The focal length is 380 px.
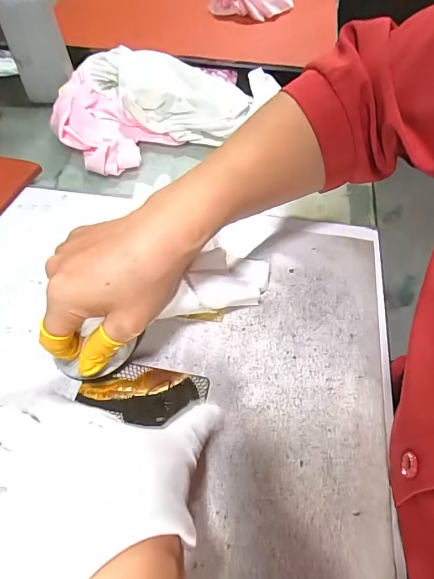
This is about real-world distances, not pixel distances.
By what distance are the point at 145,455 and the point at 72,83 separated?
439 mm

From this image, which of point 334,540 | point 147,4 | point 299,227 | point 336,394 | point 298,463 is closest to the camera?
point 334,540

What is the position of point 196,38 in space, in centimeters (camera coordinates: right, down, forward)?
(-3.4, -42.1, 68.2)

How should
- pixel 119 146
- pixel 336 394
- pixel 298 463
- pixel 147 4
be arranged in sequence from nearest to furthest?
1. pixel 298 463
2. pixel 336 394
3. pixel 119 146
4. pixel 147 4

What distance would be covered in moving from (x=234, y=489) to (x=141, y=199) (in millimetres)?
275

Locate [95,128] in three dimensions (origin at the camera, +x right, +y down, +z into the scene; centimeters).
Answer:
(-13.1, -17.1, 42.7)

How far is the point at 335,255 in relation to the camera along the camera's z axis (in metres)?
0.328

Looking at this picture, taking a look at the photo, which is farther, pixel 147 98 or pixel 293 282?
pixel 147 98

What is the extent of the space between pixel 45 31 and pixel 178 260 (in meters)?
0.388

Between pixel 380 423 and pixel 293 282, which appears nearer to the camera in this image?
pixel 380 423

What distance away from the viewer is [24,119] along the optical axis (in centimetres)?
48.2

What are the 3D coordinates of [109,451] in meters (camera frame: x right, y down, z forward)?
(-0.048, 0.073, 0.165)

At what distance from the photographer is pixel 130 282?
0.217 meters

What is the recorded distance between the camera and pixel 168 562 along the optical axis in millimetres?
125

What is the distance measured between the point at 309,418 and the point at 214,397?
0.212ft

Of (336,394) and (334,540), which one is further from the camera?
(336,394)

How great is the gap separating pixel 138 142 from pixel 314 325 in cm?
29.0

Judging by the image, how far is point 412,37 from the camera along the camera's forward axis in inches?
9.37

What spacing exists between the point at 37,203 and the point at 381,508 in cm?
37.7

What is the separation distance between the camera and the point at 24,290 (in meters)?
0.310

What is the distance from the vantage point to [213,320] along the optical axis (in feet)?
0.952

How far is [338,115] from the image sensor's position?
10.52 inches

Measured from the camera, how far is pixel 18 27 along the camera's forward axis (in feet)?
1.421
